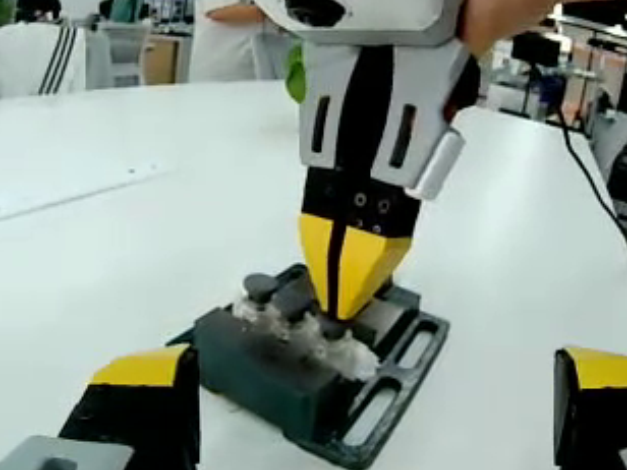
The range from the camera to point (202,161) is 23.6 inches.
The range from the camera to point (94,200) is 17.2 inches.
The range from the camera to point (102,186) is 18.4 inches.
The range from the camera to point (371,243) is 7.2 inches.
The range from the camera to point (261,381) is 8.1 inches.
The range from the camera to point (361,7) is 5.2 inches.
